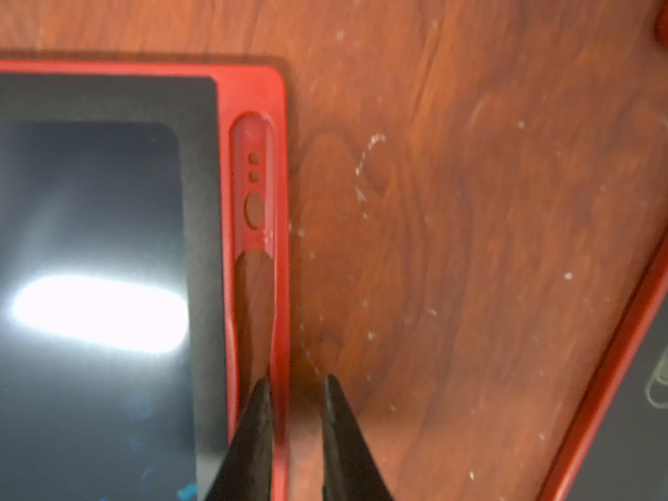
### to reach the tablet seen at [29, 358] the gripper should move how much each direction in its frame
Reply in plain English.
Shift 2.7 inches left, 0.7 inches up and 0.1 inches back.

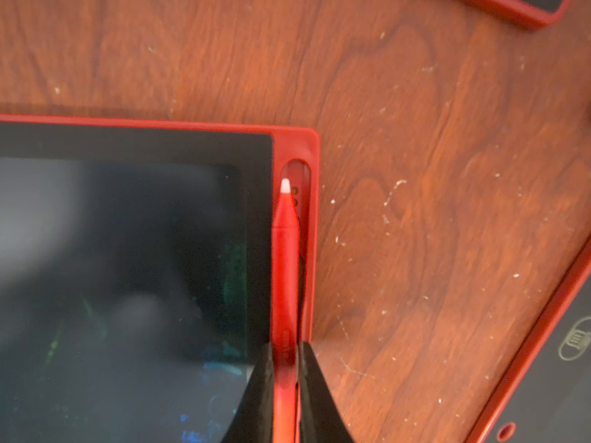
### to reach the red stylus the gripper should move how much each direction in its frame
Reply in plain English.
Shift 0.1 inches left, 2.0 inches up and 0.1 inches forward.

